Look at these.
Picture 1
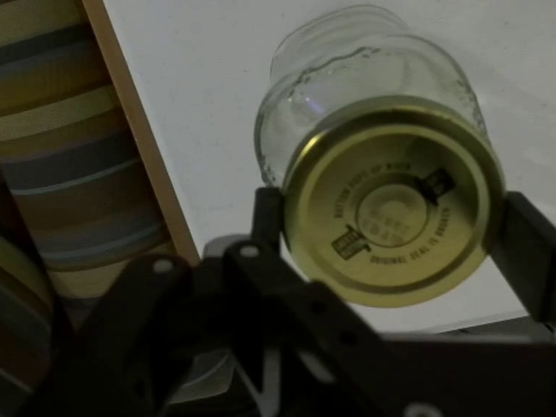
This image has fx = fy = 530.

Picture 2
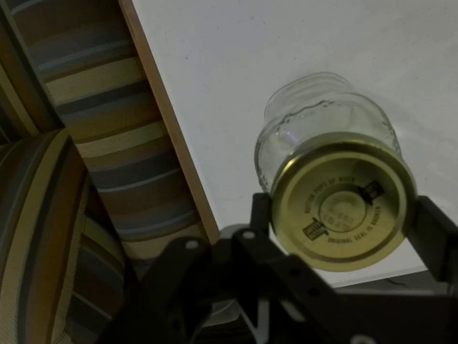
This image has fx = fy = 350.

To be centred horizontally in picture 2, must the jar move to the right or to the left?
left
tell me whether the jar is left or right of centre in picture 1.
right
